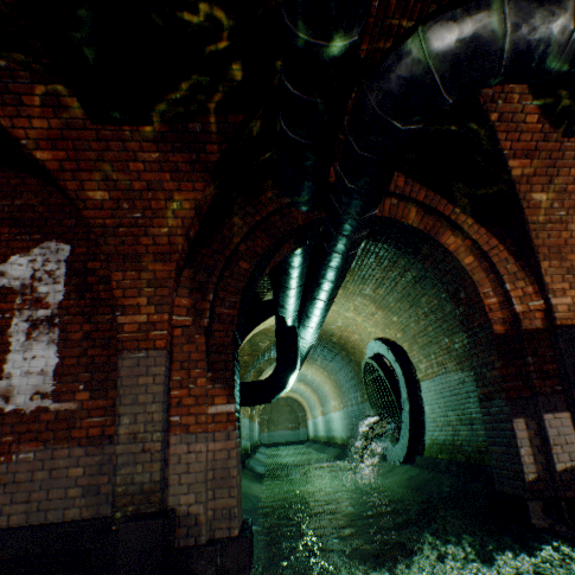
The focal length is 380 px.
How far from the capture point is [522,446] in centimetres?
403

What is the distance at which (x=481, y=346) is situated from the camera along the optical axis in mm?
4769

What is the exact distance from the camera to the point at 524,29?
8.33 ft

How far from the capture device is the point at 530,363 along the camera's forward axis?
4236 millimetres

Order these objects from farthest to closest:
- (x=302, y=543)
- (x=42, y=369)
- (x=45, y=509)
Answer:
1. (x=302, y=543)
2. (x=42, y=369)
3. (x=45, y=509)

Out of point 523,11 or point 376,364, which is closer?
point 523,11

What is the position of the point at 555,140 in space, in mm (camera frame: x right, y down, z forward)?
(3102, -1685, 4251)

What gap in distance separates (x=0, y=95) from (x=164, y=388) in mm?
3034

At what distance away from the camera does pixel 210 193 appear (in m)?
4.41

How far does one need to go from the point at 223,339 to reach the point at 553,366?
3934 millimetres

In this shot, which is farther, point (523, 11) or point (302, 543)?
point (302, 543)

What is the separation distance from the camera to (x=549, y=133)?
421cm

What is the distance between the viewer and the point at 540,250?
4526mm

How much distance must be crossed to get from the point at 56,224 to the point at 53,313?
3.58 ft

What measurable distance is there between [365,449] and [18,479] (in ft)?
38.6

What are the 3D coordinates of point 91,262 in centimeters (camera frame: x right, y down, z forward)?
(-221, -26, 460)

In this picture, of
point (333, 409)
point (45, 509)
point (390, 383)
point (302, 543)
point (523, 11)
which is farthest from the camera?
point (333, 409)

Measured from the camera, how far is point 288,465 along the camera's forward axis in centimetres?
1733

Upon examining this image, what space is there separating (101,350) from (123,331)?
39cm

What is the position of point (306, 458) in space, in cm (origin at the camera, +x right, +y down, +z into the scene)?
(111, 967, 2064)

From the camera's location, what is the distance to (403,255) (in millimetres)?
6893

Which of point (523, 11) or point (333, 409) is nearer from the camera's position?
point (523, 11)

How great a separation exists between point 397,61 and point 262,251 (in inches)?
98.7
